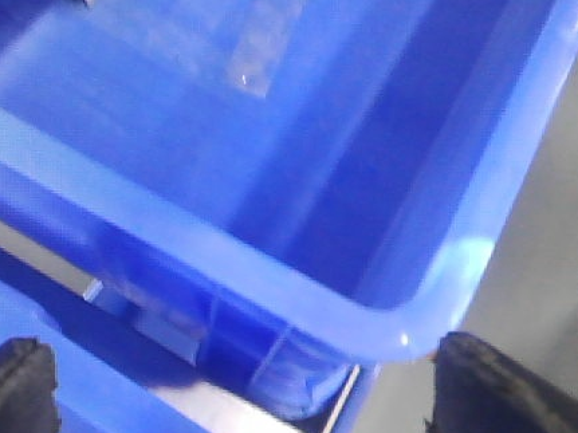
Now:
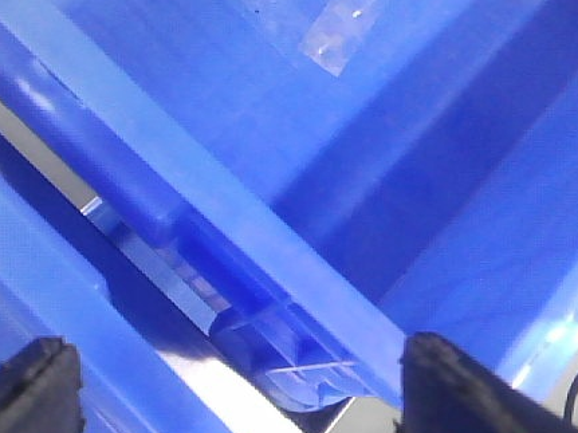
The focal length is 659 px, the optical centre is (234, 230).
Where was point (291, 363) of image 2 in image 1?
[260, 359]
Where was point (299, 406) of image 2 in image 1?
[299, 411]
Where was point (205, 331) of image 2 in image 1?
[192, 362]
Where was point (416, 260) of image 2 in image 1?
[379, 245]
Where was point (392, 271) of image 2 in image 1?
[358, 261]
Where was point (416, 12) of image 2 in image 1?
[325, 23]
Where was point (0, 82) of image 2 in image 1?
out of view
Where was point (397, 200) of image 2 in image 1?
[347, 194]
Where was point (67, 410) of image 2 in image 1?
on the gripper
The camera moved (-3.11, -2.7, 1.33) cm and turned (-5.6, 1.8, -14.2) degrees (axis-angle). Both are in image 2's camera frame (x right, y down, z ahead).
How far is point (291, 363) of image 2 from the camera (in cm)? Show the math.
Match in image 1: (260, 359)
Lens distortion: small
Without the rotation = (260, 359) rotated by (5.6, -1.8, 14.2) degrees = (215, 294)
Parallax in x = 215 - 291 = -76 px
Pixels from centre = 215 - 234 = -19 px
Depth = (focal length * move right - pixels from centre * move ahead) / parallax = (659 * (-3.11) - (-19) * 1.33) / (-76) = (-2049.49 - (-25.27)) / (-76) = -2024.22 / (-76) = 26.6 cm
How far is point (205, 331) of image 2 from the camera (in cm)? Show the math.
Match in image 1: (192, 362)
Lens distortion: small
Without the rotation = (192, 362) rotated by (5.6, -1.8, 14.2) degrees = (149, 280)
Parallax in x = 149 - 205 = -56 px
Pixels from centre = 149 - 234 = -85 px
Depth = (focal length * move right - pixels from centre * move ahead) / parallax = (659 * (-3.11) - (-85) * 1.33) / (-56) = (-2049.49 - (-113.05)) / (-56) = -1936.44 / (-56) = 34.6 cm
